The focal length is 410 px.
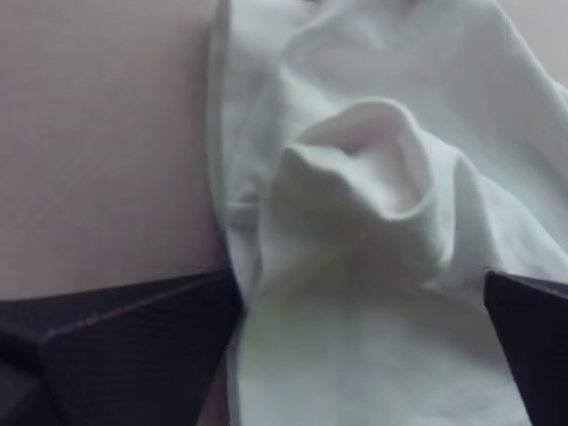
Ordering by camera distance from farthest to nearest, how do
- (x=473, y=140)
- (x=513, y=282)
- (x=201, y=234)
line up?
(x=473, y=140) > (x=201, y=234) > (x=513, y=282)

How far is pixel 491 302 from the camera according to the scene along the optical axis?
0.096 meters

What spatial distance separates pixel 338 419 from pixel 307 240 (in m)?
0.055

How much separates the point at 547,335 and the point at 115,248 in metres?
0.102

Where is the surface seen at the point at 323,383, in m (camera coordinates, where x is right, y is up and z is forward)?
(0.010, -0.048, 0.109)

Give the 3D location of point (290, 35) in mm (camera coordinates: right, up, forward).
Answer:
(1, 47, 103)

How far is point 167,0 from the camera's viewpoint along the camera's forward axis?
0.322ft

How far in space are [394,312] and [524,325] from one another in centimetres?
4.3

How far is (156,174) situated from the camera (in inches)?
3.99

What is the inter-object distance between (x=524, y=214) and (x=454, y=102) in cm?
4.9

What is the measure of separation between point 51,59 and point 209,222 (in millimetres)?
60

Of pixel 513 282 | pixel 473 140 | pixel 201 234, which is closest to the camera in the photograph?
pixel 513 282

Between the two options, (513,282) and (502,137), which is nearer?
(513,282)

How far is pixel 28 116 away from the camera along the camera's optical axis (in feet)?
0.285

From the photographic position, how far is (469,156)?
0.434 ft

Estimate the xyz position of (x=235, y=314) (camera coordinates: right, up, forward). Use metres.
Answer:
(-0.013, -0.026, 0.103)

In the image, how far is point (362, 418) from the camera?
11.1 cm

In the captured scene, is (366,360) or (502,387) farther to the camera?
(502,387)

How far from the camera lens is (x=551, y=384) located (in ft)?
0.221

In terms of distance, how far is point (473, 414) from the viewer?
0.127 metres

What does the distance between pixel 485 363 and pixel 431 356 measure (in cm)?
2.8

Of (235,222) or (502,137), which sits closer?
(235,222)

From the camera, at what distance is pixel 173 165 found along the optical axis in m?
0.103
